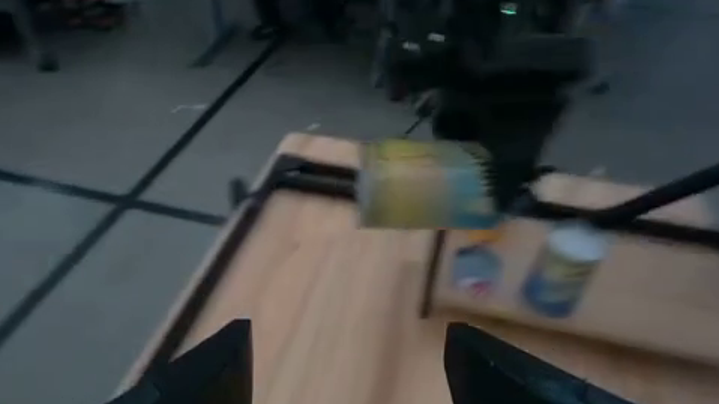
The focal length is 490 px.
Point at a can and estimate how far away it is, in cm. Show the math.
Pixel: (577, 244)
Edges: (540, 311), (588, 224)
Size in pixels = sqrt((588 - 540)**2 + (311 - 224)**2) = 99 px
True size ~ 11.7 cm
Depth = focal length * true size / size in pixels = 490 * 11.7 / 99 = 57.9 cm
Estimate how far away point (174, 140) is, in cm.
261.3
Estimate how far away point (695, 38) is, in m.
3.523
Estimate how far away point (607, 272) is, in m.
0.655
